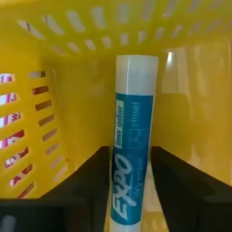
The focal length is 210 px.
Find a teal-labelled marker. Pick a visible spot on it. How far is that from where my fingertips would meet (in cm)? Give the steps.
Where the fingertips would meet: at (130, 153), depth ≈ 10.9 cm
Teal-labelled marker: at (130, 154), depth ≈ 8.6 cm
Ahead = object depth - fingertip depth = 8.6 - 10.9 = -2.3 cm
Right of the fingertips ≈ -0.2 cm
Down from the fingertips ≈ -0.3 cm
Straight-line distance = √(ahead² + right² + down²) = √((-2.3)² + (-0.2)² + (-0.3)²) = 2.3 cm
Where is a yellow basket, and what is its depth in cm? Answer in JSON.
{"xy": [64, 71], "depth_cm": 10.3}
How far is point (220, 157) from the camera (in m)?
0.108
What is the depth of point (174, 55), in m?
0.098
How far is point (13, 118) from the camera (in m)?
0.076
